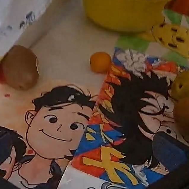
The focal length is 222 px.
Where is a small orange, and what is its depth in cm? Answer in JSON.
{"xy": [100, 61], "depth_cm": 34.2}
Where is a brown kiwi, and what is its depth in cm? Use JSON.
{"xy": [20, 68], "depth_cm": 28.4}
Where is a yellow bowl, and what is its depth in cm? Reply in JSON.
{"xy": [122, 13], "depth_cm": 39.9}
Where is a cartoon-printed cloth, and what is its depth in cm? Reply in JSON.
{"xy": [50, 120], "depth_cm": 27.5}
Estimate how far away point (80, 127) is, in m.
0.271
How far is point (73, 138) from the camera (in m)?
0.257
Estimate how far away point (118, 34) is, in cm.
45.2
